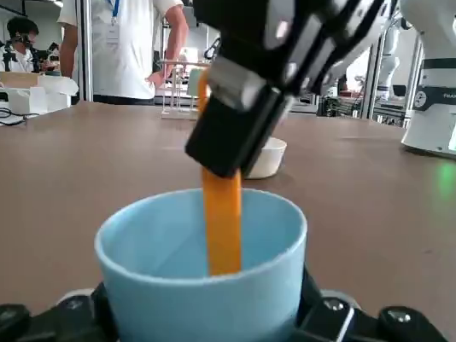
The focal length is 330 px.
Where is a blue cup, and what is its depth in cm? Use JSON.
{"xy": [201, 289], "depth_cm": 8.3}
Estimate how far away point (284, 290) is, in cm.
9.5
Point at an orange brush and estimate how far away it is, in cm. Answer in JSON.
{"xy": [221, 221], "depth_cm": 13.2}
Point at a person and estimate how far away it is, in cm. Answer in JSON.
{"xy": [124, 25], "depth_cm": 146.3}
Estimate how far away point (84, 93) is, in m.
1.30
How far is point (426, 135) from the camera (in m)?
0.72
